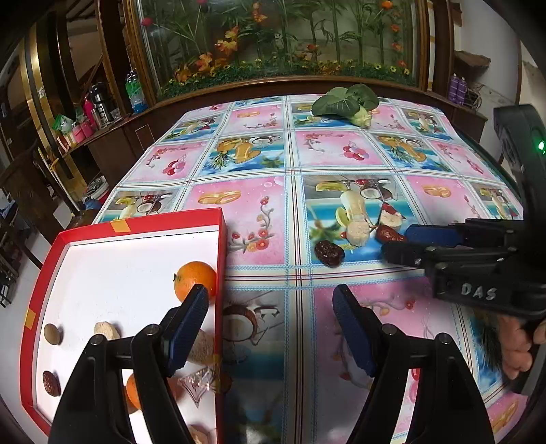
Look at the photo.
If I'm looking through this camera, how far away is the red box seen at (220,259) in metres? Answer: 0.16
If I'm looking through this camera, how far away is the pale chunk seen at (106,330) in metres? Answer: 0.12
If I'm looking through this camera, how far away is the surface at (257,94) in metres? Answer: 1.01
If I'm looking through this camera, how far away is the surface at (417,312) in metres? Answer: 0.13
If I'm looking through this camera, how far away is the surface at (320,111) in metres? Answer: 0.38
